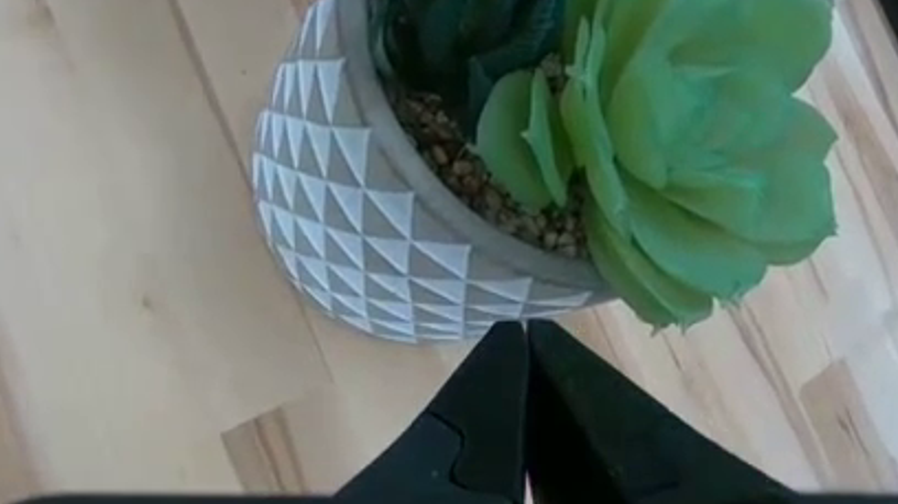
how far r the fingers from the potted plant at pixel x=544, y=141
Answer in cm. No need to be exact. Answer in JSON.
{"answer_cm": 5}

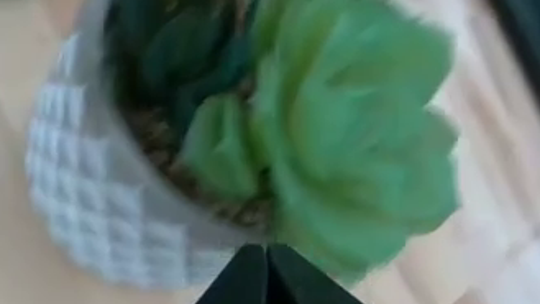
how far r the fingers from the potted plant at pixel x=235, y=127
Answer in cm. No need to be exact. Answer in JSON.
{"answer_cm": 4}

